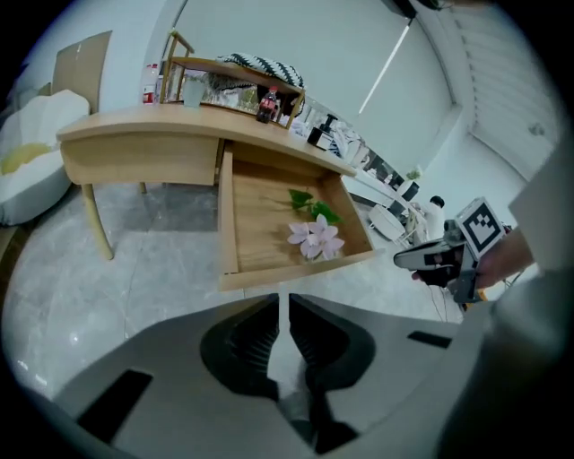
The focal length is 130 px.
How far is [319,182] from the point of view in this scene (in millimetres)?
453

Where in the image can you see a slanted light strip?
[386, 65]

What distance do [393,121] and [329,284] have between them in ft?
6.438

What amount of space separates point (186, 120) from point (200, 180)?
0.131 m

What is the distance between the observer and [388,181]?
1.865 metres

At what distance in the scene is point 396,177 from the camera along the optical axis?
1.908 m

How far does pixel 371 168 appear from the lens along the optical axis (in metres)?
1.687

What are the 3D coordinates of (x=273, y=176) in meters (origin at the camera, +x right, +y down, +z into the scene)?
(-0.038, -0.148, 0.356)

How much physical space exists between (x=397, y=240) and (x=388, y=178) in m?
1.078

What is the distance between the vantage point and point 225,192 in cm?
19.0

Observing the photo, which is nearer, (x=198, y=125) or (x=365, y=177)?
(x=198, y=125)

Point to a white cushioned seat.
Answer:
(38, 186)

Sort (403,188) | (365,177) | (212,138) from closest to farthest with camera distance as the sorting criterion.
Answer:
(212,138)
(403,188)
(365,177)

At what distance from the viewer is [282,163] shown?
370 millimetres

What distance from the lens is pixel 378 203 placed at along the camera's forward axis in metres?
1.975

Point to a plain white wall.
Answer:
[296,36]

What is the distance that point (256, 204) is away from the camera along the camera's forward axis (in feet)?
0.940

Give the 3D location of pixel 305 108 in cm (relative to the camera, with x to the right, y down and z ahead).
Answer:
(17.8, -119.1, 105.4)

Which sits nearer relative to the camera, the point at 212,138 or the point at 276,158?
the point at 212,138

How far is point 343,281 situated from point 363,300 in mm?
155
